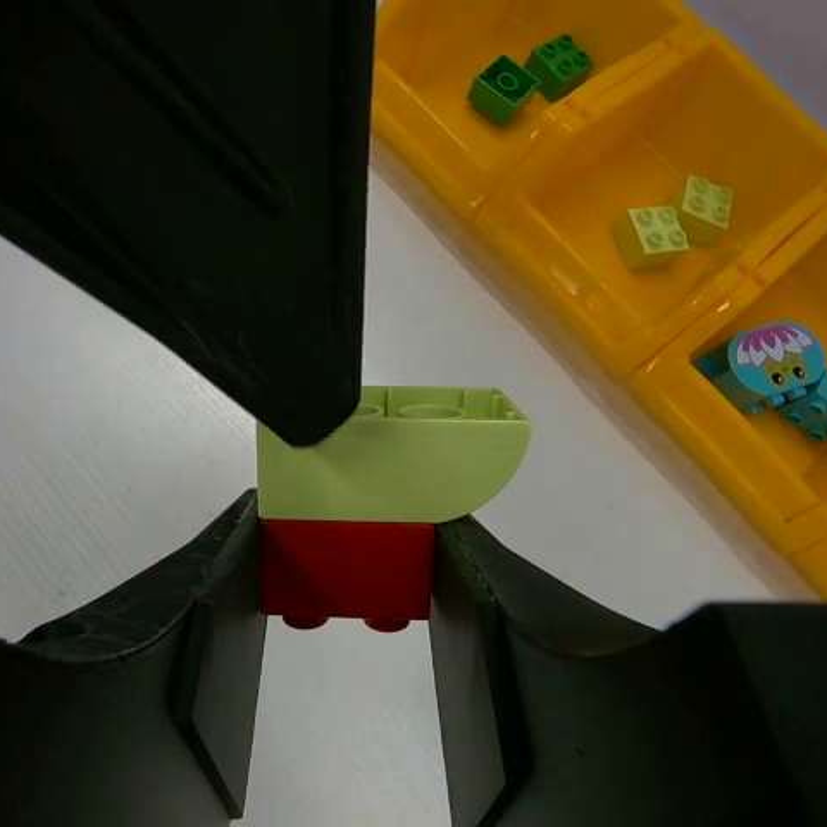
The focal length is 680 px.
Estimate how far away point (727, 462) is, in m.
0.341
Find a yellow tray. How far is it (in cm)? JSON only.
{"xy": [576, 186], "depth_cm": 42.5}
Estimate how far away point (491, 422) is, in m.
0.116
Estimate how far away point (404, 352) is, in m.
0.370
